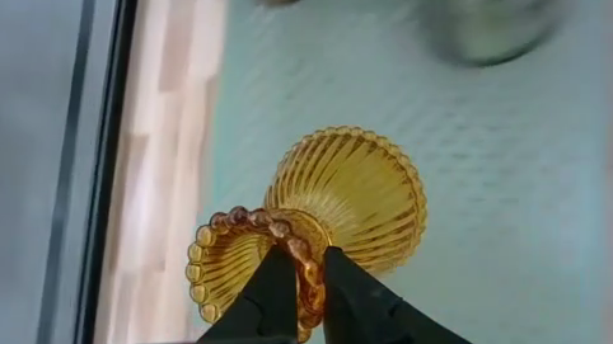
Given the spot at x=342, y=119 and the spot at x=565, y=111, return the one closer to the camera.
Answer:
The spot at x=565, y=111
Could you work out the distance between the spot at x=290, y=295 and the spot at x=489, y=70, in centimeters? Roughly is fine.
Answer:
25 cm
Camera distance of the spot at x=538, y=119, in centimeters? Roughly is fine.
Answer:
26 cm
So how far away from us is the spot at x=270, y=39 in this picture, in centimeters? Roughly is fine.
Answer:
35 cm
I need the actual distance from the spot at x=509, y=297 to the spot at x=342, y=119, not the on-screen one. [centimeters] Roughly is fine.
Answer:
16 cm
Determine the additional camera distance of the spot at x=489, y=70 over the spot at x=290, y=295. [centimeters] Roughly is fine.
Answer:
20 cm
What is the true 3D distance from the spot at x=538, y=119 to the spot at x=270, y=39, in centimeters? Roughly is fine.
Answer:
21 cm
What depth does the camera see the spot at x=509, y=297 at, in centimeters? Roughly is fine.
Answer:
24 cm
